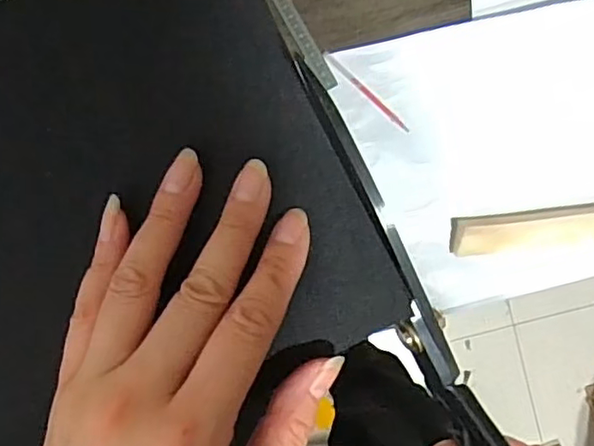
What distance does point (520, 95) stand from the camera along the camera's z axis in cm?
57.7

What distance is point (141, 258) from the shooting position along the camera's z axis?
0.667 ft

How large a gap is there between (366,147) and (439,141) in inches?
2.79

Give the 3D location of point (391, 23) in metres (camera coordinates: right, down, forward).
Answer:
(0.086, -0.183, 0.557)

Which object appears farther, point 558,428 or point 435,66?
point 558,428

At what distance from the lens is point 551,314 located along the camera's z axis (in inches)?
52.51

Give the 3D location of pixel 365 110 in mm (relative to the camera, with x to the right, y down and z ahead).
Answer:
(63, -104, 558)

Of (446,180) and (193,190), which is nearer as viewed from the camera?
(193,190)

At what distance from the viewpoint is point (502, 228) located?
55.3 cm

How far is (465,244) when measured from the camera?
1.827ft

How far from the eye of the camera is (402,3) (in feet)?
1.82

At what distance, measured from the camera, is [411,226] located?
566 millimetres

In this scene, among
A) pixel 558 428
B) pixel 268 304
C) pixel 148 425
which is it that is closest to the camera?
pixel 148 425

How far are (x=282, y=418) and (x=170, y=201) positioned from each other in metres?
0.09

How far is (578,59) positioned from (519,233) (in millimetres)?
173

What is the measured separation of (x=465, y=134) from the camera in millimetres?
573

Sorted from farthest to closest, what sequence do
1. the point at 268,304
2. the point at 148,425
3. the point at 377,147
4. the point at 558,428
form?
the point at 558,428 > the point at 377,147 > the point at 268,304 > the point at 148,425

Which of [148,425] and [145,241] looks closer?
[148,425]

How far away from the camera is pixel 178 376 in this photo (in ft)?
0.62

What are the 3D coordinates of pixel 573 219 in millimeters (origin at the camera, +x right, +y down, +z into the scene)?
(247, -3, 553)

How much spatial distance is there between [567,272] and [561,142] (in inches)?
4.86

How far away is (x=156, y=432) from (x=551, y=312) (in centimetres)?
130.2

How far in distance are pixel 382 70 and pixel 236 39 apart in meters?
0.35
